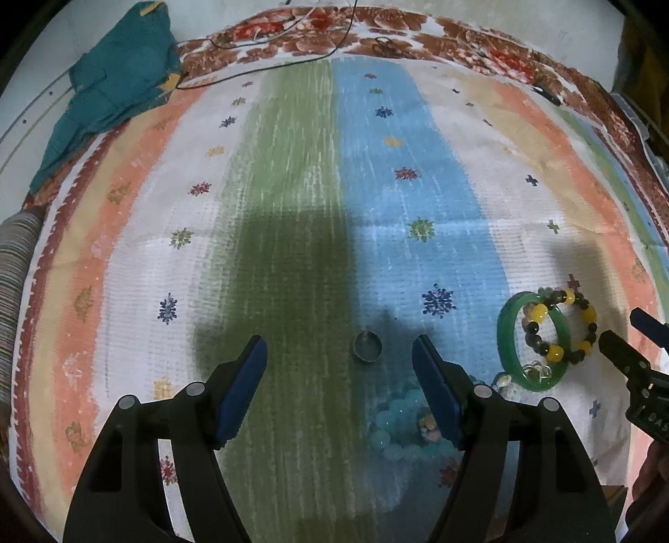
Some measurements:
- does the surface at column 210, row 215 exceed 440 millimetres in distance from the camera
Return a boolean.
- False
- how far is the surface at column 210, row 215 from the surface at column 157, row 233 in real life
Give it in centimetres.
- Estimated: 5.5 centimetres.
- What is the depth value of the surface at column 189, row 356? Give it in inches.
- 5.5 inches, roughly.
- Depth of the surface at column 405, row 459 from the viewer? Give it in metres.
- Somewhere near 0.117 metres.
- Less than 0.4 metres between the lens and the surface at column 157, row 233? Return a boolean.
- True
